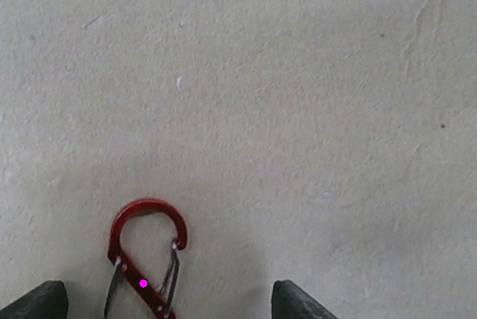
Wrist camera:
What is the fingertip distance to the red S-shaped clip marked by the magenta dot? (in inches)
0.4 inches

